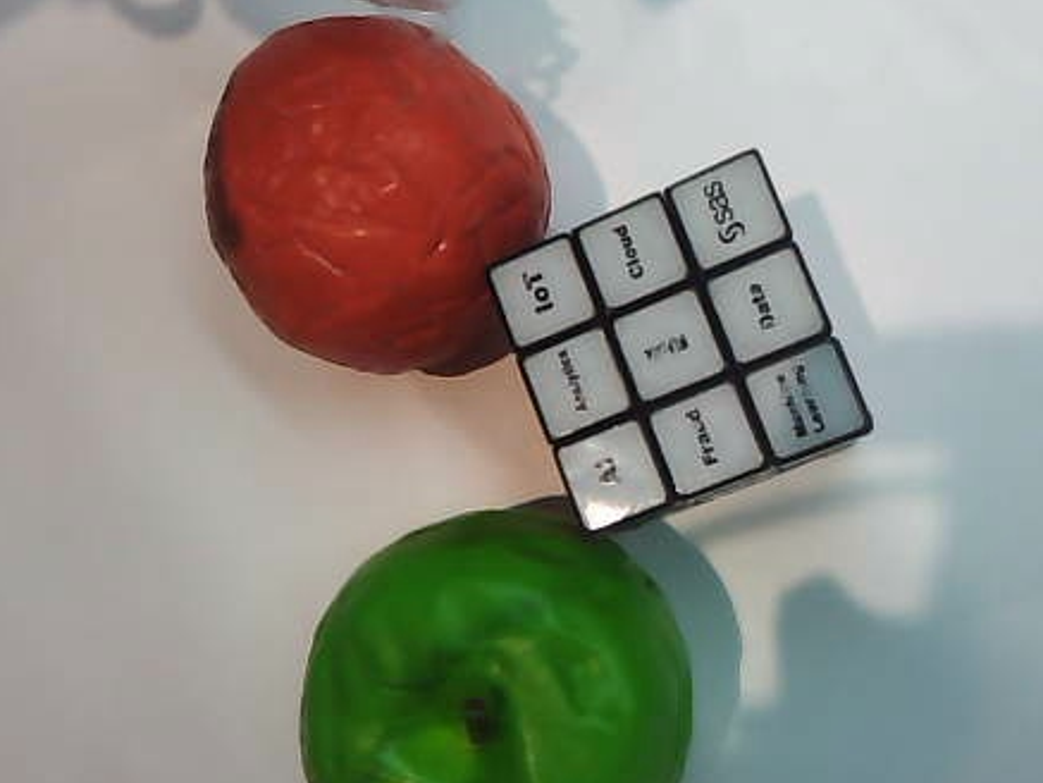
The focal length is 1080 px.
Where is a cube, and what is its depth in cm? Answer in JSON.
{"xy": [690, 375], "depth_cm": 20.1}
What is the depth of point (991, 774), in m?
0.242
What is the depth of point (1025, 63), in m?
0.243
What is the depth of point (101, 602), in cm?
29.1
